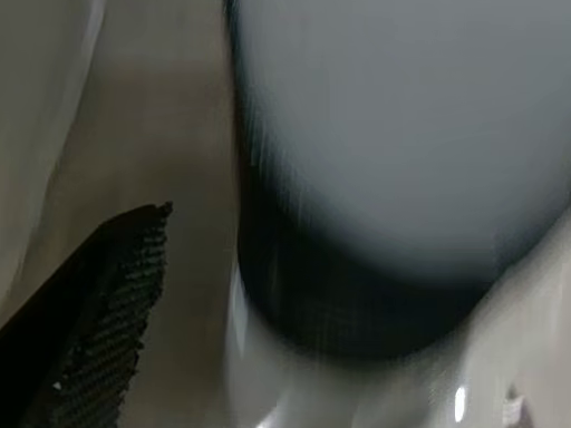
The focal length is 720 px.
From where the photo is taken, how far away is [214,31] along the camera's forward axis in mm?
309

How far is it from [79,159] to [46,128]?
1.6cm

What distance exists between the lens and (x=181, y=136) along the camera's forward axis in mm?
285

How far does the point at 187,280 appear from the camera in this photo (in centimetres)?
25.9

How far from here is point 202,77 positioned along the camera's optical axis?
298 millimetres

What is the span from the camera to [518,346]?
24.7 cm

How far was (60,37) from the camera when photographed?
277mm

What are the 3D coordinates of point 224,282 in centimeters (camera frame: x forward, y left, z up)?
(25.8, 2.1, -2.5)

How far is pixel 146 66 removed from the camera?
0.299 m

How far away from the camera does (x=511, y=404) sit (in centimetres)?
23.7

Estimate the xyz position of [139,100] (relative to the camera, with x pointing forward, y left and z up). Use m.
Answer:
(0.291, 0.056, 0.043)

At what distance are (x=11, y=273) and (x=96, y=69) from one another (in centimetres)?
8.9

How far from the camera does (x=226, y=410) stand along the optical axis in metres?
0.240

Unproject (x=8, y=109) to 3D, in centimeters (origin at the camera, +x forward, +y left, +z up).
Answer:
(24.7, 9.0, 3.3)

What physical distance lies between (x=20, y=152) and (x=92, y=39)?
0.067 meters
